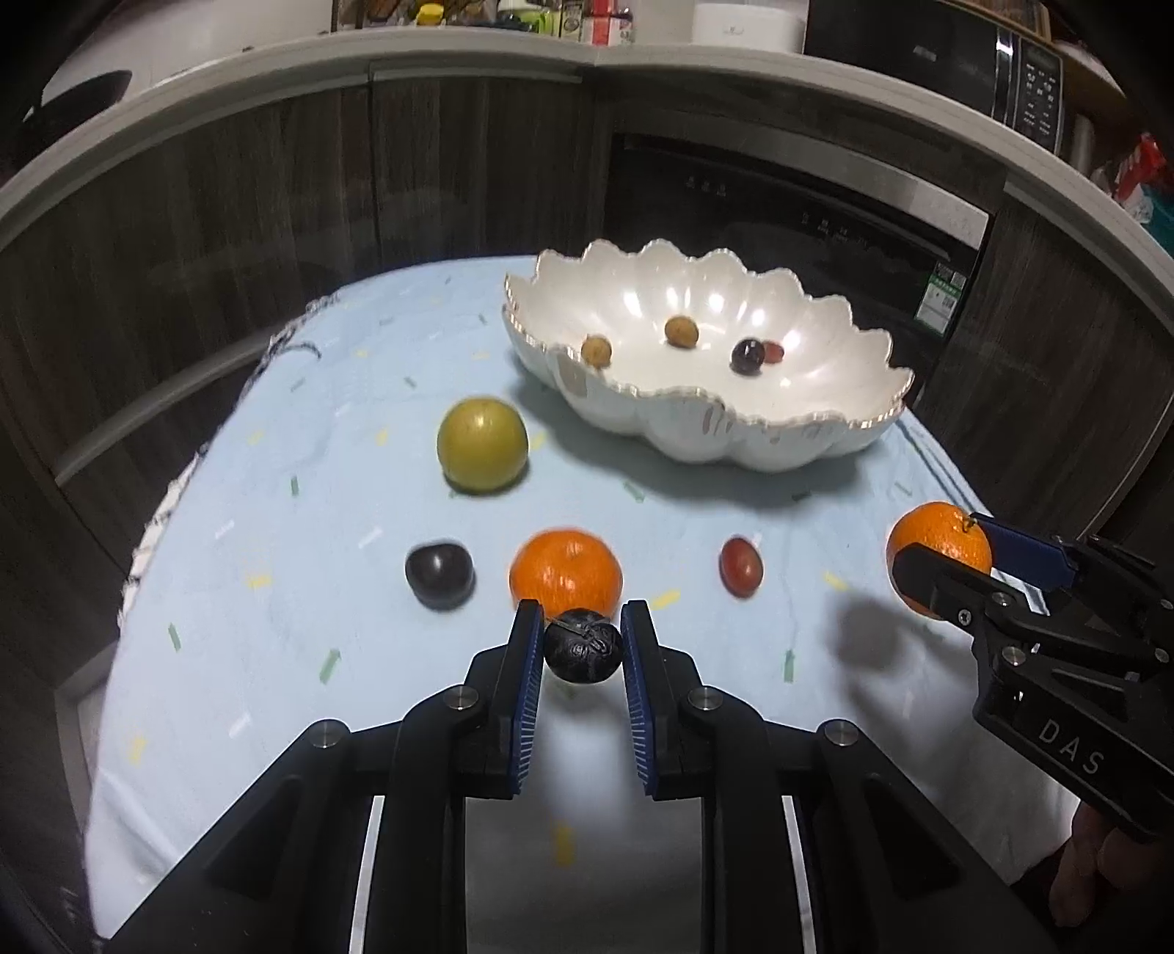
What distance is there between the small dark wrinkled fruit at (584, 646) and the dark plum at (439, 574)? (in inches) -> 3.4 in.
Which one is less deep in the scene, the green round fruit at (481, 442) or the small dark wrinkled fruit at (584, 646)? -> The small dark wrinkled fruit.
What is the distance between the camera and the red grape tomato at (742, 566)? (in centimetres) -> 19.4 cm.
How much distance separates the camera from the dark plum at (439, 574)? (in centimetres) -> 17.5 cm.
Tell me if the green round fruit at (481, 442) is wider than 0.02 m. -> Yes.
